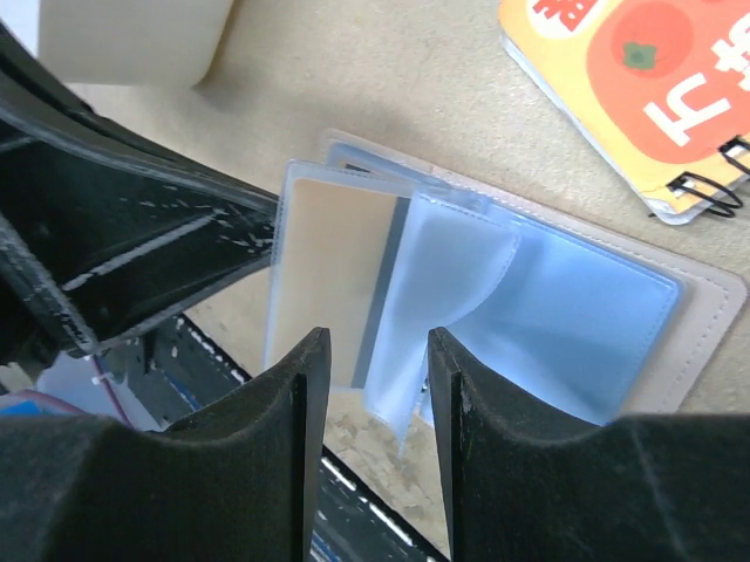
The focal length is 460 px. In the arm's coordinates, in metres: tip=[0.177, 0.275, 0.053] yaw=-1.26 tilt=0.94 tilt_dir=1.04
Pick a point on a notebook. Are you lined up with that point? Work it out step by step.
Notebook: pixel (649, 75)
Where the gripper would land if it went straight down: (403, 326)
Offset right in the picture ~ 0.064 m
Offset up in the picture ~ 0.074 m
Picture right, in the arm's axes = (cos(yaw), sin(yaw)) = (cos(-1.26), sin(-1.26)) = (0.306, -0.952)
Picture up, in the arm's axes = (-sin(yaw), cos(yaw)) = (0.952, 0.306)
Move = offset right * picture right + offset up * picture up = 0.064 * (0.306, -0.952) + 0.074 * (0.952, 0.306) = (0.090, -0.038) m
New position = tip + move = (0.177, 0.275) + (0.090, -0.038) = (0.267, 0.237) m
Length of the move = sqrt(0.090**2 + (-0.038)**2) = 0.098 m
Lined up (within 0.02 m)? 0.098 >= 0.02, so no
